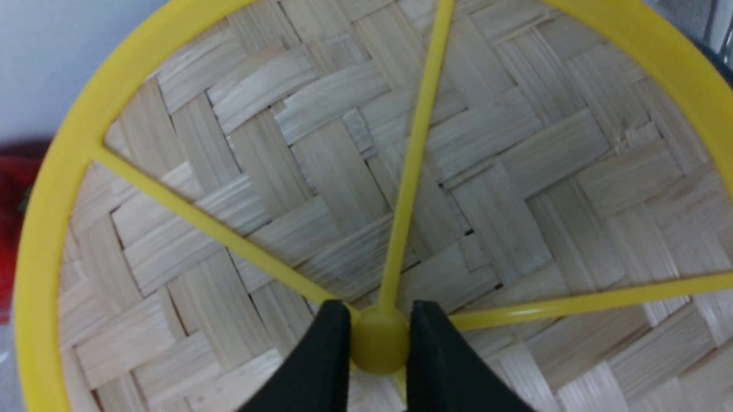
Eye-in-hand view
Roughly how far is point (x=554, y=232) from point (x=660, y=166) in the actual scene in cm?

3.5 centimetres

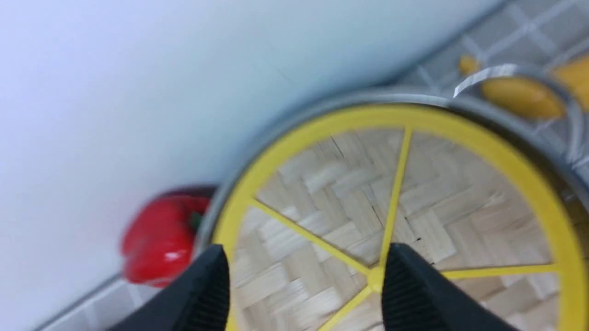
Roughly how far is point (x=158, y=51) from point (x=61, y=311) in the actual scene in cm?

30.4 centimetres

